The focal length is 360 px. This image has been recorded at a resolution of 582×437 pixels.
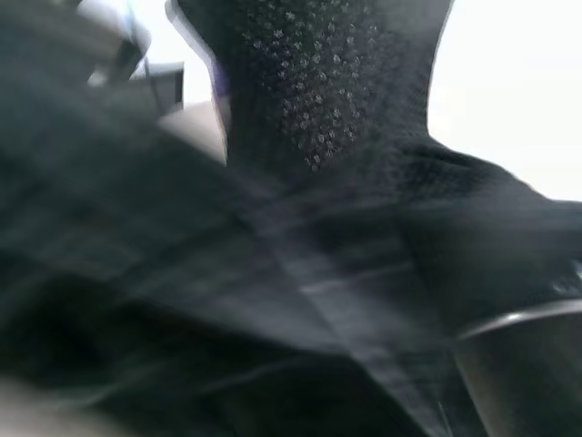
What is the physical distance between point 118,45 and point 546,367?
5.11 inches

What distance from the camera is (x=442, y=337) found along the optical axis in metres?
0.088

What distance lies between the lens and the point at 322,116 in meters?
0.099

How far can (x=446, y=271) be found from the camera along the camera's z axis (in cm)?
8.9

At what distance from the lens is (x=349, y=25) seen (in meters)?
0.109

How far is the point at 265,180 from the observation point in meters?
0.103

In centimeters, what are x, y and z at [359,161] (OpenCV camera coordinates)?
(2.0, -1.6, 9.9)

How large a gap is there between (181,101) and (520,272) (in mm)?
96

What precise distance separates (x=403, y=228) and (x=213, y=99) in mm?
63

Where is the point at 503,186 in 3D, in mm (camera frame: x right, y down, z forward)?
(58, -9, 95)

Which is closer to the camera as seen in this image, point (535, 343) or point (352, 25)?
point (535, 343)

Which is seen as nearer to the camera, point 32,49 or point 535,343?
point 535,343

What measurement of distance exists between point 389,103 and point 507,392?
0.075 m

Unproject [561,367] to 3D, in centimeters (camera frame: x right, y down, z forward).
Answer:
(5.5, 3.0, 7.1)

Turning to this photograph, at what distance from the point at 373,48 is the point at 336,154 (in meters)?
0.038

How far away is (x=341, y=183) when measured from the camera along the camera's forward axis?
9.9cm

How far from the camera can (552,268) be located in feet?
0.259

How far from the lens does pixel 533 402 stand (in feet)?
0.234

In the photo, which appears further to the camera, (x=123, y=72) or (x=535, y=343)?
(x=123, y=72)

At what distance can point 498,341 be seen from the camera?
7.8 cm

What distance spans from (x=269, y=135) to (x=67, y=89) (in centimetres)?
6.7
